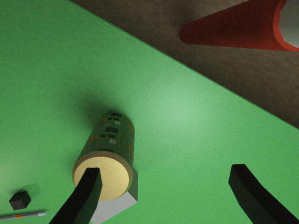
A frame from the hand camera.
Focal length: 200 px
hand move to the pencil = Left 24.8 centimeters, down 23.7 centimeters and forward 14.4 centimeters.
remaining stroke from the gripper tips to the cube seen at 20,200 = 13.4 centimeters.
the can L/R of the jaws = Left.
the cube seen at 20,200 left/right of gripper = Left.
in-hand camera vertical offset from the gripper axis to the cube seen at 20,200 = Down 18.5 centimeters.
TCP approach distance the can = 5.8 centimeters.
